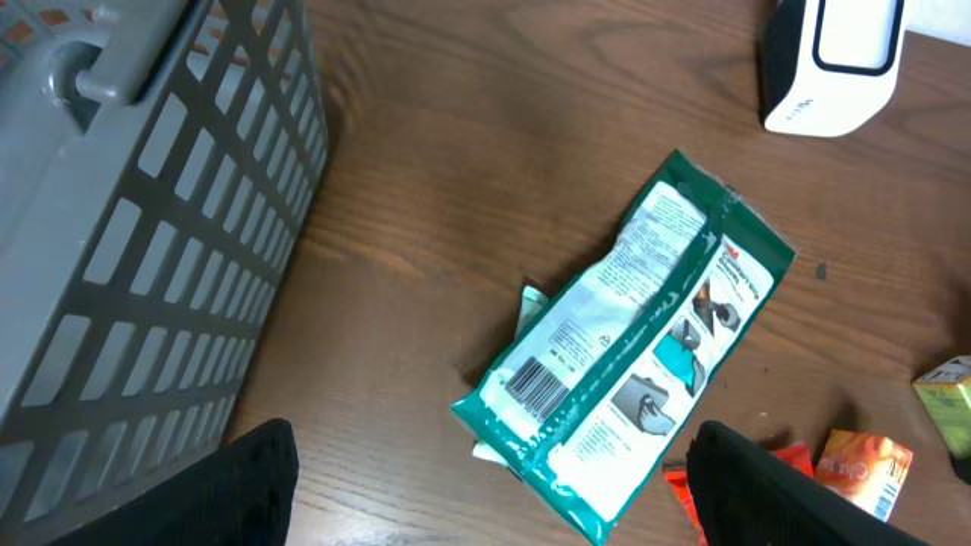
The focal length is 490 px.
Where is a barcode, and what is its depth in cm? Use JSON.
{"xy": [534, 385], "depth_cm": 33.9}
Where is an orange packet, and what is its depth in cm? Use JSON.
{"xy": [865, 461], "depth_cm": 35.1}
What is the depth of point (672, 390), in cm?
35.7
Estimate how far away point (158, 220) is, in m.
0.162
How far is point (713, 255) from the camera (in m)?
0.388
